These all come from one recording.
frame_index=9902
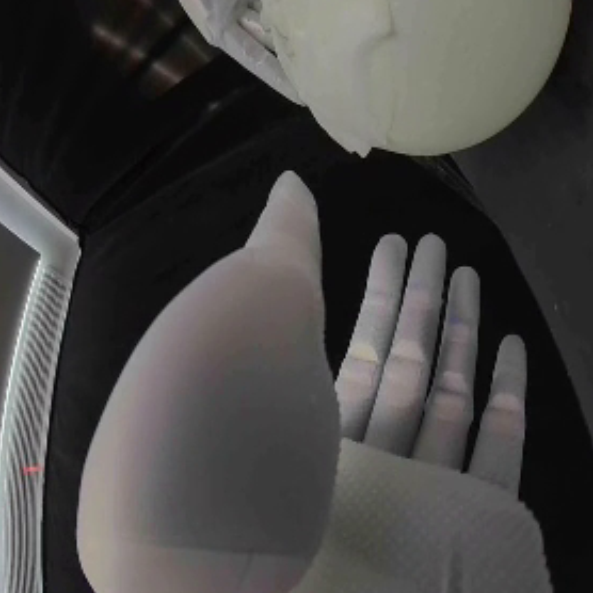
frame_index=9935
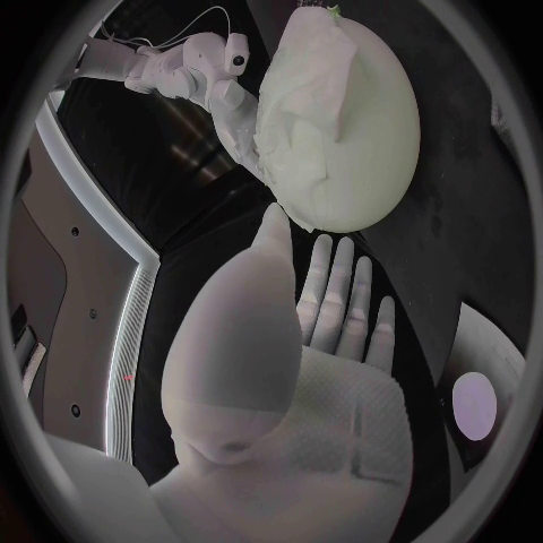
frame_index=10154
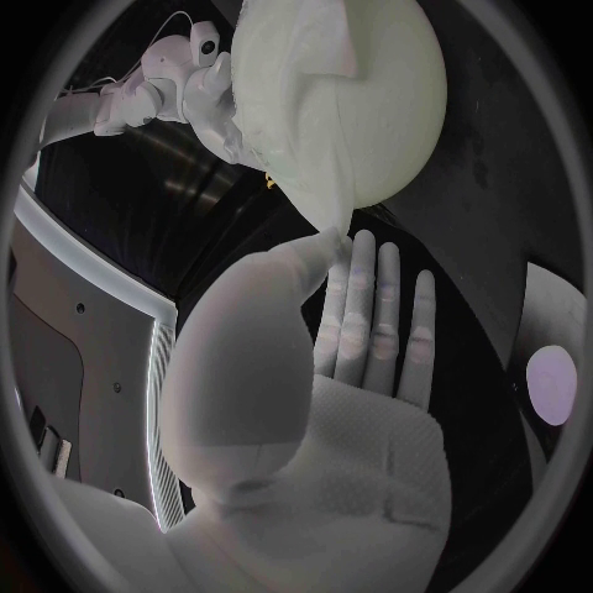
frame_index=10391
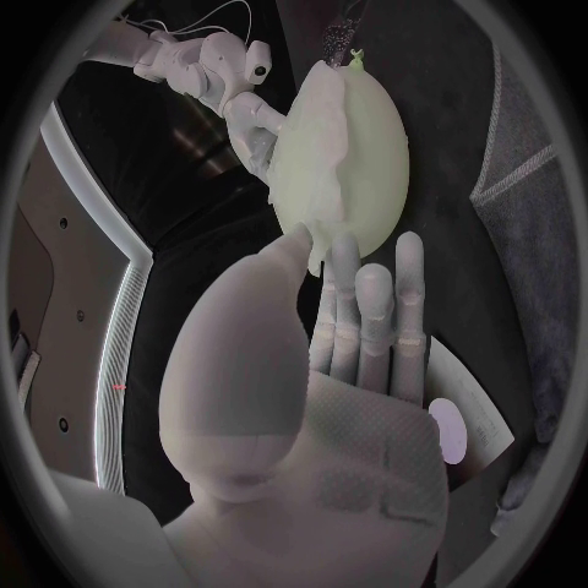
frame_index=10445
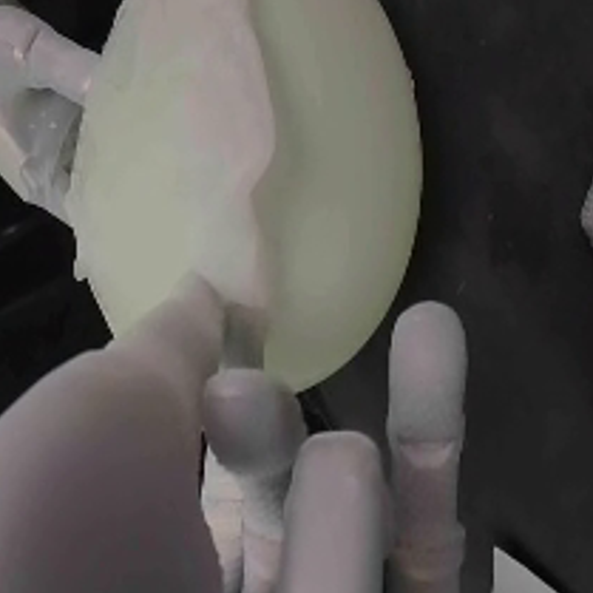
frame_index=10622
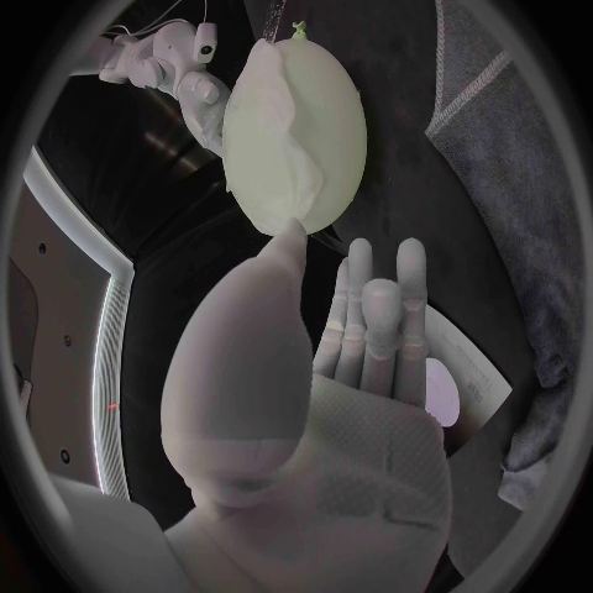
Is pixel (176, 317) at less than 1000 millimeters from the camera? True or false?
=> True.
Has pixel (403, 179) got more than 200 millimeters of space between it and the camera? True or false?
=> False.
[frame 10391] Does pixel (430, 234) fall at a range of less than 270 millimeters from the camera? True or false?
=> True.
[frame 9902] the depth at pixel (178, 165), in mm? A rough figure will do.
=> 932 millimeters.
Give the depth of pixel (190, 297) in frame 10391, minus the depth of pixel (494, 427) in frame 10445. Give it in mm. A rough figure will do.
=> 619 millimeters.
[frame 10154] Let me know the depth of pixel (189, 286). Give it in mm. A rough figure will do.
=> 1082 millimeters.
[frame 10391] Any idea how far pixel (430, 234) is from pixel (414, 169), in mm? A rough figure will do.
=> 54 millimeters.
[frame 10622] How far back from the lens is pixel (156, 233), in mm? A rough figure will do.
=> 877 millimeters.
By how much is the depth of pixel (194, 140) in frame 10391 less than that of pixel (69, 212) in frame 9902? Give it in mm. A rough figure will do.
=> 367 millimeters.
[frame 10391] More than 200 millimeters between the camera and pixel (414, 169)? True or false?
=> False.
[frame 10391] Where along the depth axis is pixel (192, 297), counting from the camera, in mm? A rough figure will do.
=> 785 millimeters.
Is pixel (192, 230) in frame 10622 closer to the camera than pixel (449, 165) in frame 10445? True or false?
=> False.
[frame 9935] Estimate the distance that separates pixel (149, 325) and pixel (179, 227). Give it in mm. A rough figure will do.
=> 650 millimeters.
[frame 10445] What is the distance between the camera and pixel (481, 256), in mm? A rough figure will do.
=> 156 millimeters.
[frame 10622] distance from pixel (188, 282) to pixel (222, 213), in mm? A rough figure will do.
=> 348 millimeters.
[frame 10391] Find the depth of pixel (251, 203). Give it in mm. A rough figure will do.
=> 887 millimeters.
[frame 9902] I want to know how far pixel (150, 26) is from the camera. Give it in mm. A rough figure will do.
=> 707 millimeters.
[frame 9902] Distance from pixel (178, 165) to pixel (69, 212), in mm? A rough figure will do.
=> 621 millimeters.
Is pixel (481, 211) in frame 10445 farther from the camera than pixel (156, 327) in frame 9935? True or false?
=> False.
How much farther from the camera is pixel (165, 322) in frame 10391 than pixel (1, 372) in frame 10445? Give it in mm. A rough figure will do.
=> 147 millimeters.
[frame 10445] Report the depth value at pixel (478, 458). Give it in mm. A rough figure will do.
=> 187 millimeters.
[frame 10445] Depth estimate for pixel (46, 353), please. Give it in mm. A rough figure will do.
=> 670 millimeters.
